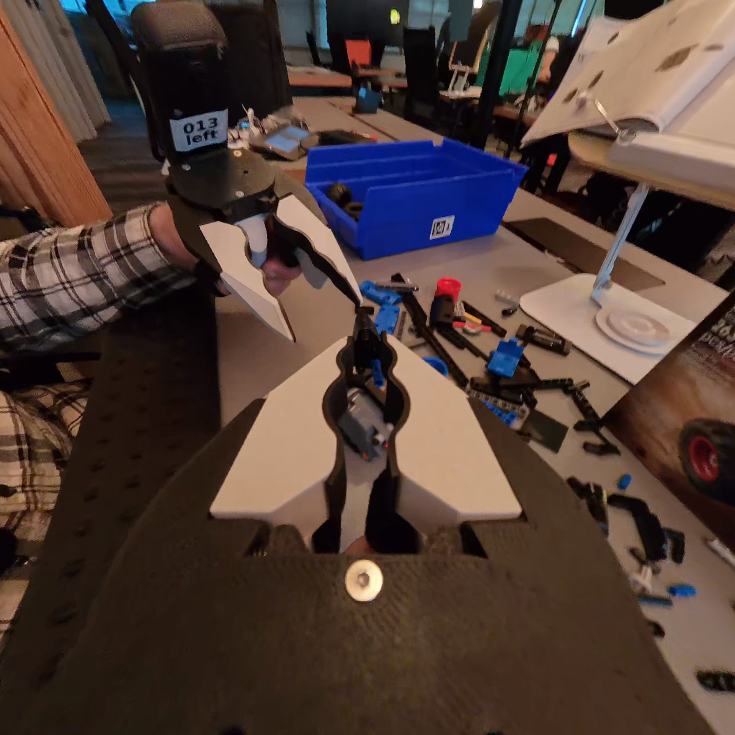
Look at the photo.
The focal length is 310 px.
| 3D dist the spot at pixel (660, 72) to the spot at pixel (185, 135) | 38.6 cm |
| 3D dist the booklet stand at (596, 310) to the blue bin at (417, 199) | 27.3 cm |
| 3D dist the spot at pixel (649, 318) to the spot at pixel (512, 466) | 43.1 cm |
